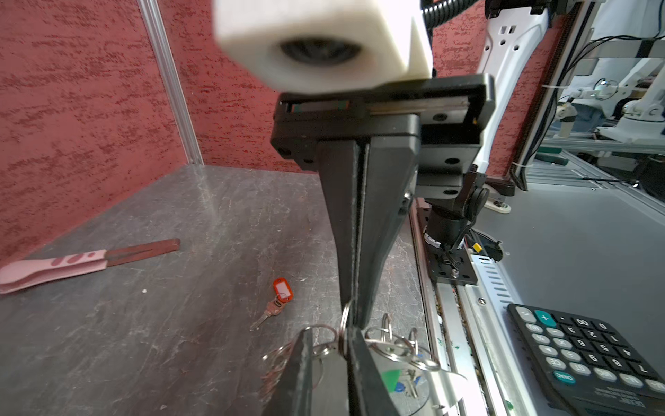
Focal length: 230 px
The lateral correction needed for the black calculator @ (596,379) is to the right.
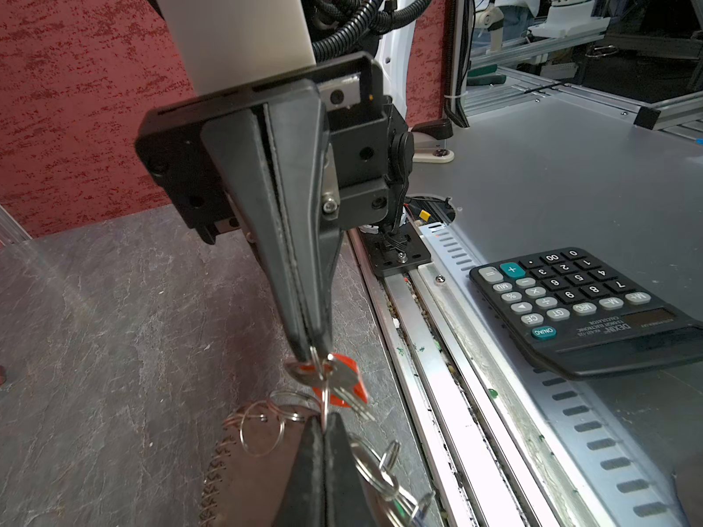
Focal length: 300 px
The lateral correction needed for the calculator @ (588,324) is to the right.
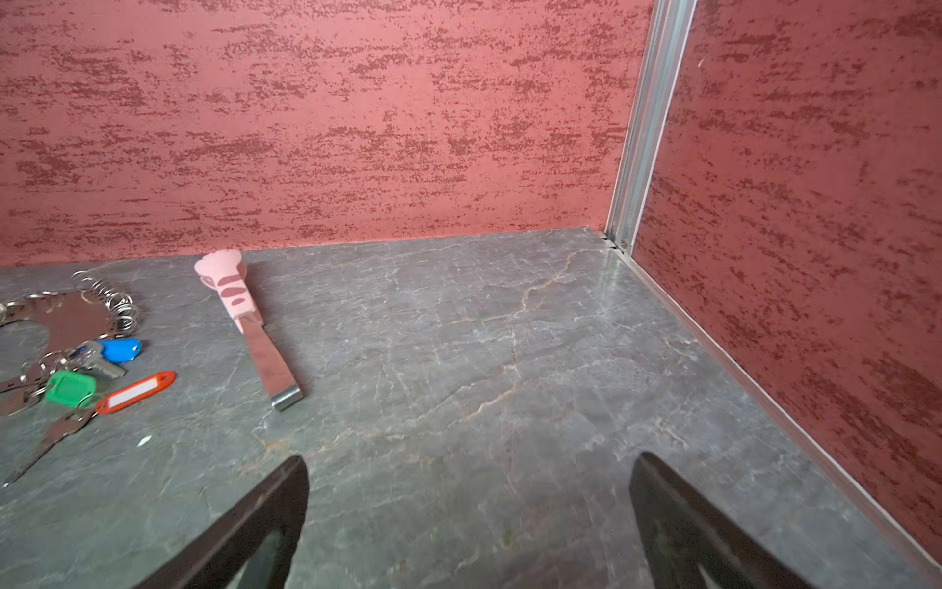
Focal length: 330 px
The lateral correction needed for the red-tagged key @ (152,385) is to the left.
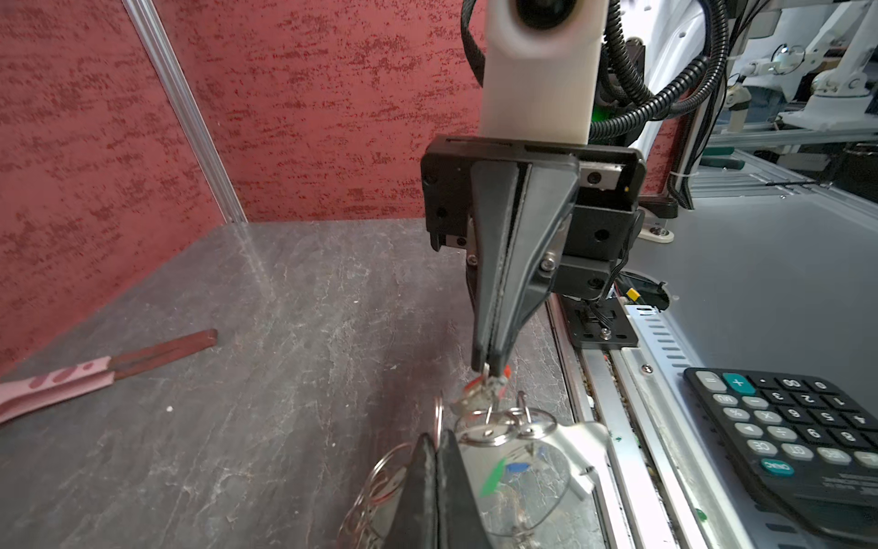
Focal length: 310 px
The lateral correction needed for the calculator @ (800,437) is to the right.
